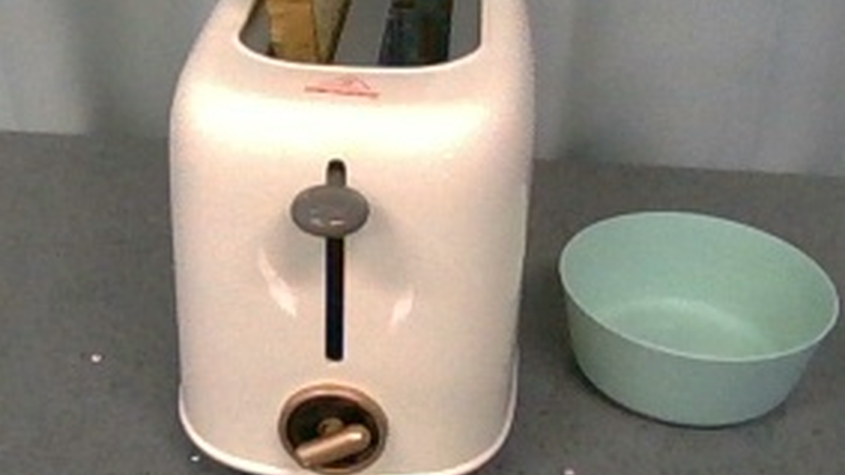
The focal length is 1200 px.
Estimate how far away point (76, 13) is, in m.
0.703
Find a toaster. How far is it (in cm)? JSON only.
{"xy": [347, 189], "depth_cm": 37.1}
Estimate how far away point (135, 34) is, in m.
0.717
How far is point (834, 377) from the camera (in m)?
0.540
